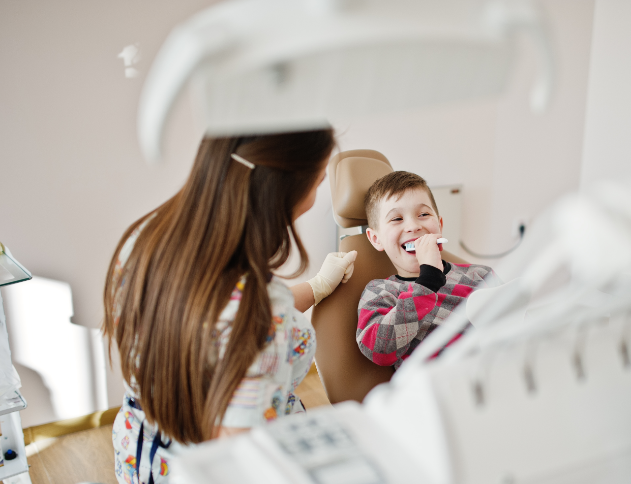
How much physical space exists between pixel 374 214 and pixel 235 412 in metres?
0.81

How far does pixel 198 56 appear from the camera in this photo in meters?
0.25

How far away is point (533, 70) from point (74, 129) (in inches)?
82.5

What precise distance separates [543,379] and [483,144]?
2.20 metres

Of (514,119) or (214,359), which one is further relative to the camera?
(514,119)

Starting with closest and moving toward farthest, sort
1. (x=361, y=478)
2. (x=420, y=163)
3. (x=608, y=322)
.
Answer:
(x=361, y=478), (x=608, y=322), (x=420, y=163)

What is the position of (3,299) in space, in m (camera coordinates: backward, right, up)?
(-1.60, -1.05, -0.19)

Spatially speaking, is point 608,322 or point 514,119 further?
point 514,119

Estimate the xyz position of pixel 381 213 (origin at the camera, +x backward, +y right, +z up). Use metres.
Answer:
(-1.28, 0.18, 0.08)

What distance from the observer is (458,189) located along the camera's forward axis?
230 centimetres

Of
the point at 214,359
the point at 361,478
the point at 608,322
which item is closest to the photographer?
the point at 361,478

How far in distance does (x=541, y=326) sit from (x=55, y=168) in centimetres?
164

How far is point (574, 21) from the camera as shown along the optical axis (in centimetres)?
236

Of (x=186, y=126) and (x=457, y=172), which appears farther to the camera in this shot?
(x=457, y=172)

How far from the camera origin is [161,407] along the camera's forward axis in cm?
68

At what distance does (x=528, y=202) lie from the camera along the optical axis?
2.53 meters

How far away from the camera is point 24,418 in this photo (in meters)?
1.71

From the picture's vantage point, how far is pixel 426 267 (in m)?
1.18

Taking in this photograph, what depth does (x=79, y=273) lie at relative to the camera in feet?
5.55

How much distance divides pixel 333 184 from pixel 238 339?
0.85 metres

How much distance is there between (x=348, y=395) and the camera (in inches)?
43.8

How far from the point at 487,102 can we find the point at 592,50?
26.7 inches

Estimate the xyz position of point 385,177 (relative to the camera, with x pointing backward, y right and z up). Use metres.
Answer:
(-1.32, 0.19, 0.18)
